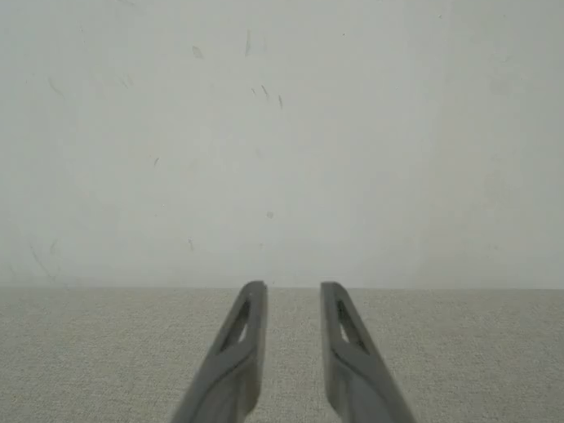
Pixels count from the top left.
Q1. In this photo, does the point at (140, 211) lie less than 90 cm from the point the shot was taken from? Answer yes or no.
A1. Yes

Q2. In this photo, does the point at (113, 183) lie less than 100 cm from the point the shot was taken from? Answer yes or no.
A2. Yes

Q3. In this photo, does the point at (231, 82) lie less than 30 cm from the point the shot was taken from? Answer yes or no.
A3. No

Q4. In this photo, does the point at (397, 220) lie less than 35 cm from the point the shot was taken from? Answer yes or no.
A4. No

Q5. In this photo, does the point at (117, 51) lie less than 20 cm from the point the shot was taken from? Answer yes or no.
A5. No

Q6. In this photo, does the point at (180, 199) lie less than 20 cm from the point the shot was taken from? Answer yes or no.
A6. No

